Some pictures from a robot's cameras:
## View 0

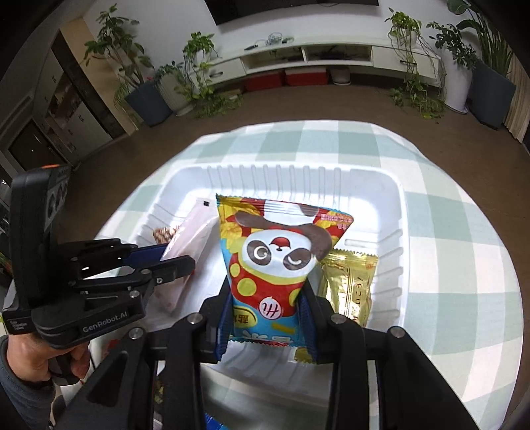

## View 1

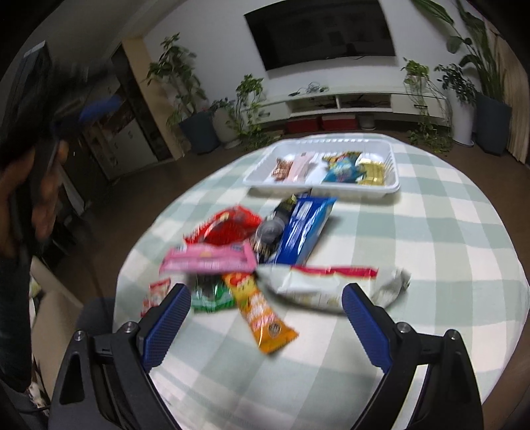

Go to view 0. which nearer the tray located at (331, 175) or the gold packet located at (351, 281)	The gold packet
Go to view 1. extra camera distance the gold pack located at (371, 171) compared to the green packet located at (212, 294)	6.9 cm
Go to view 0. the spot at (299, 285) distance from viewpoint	9.8 cm
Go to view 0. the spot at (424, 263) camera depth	13.5 cm
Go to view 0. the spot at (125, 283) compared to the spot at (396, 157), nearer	The spot at (125, 283)
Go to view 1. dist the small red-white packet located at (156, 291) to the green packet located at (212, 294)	11.0 cm
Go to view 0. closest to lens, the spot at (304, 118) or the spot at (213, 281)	The spot at (213, 281)
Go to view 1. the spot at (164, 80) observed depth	181.3 cm
